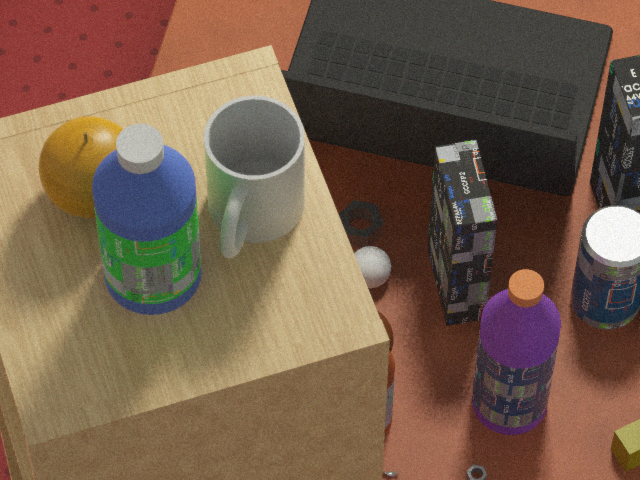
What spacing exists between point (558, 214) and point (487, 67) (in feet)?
0.579

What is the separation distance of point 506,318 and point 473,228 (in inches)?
3.89

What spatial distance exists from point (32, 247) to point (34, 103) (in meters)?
1.806

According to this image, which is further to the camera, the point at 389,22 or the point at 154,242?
the point at 389,22

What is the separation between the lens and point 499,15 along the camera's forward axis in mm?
2556

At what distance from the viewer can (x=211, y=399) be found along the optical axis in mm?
1716

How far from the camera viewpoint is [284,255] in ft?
5.787

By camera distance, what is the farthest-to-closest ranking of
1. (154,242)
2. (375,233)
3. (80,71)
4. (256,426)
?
(80,71) → (375,233) → (256,426) → (154,242)

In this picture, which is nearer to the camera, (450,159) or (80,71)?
(450,159)

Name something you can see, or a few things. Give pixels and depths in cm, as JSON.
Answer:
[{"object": "laptop", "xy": [452, 71], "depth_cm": 251.9}, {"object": "mug", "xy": [254, 151], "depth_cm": 178.9}]

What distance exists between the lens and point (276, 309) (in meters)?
1.741

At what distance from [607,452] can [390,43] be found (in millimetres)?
489

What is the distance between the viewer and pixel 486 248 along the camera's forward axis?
227.2 centimetres

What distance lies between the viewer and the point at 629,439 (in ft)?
7.483

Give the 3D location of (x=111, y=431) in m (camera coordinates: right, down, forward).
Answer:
(-0.140, 0.129, 1.707)

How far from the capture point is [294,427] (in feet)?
5.878

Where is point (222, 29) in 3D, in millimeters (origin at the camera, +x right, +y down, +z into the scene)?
(-98, -213, 2561)

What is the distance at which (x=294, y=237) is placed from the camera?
69.75 inches
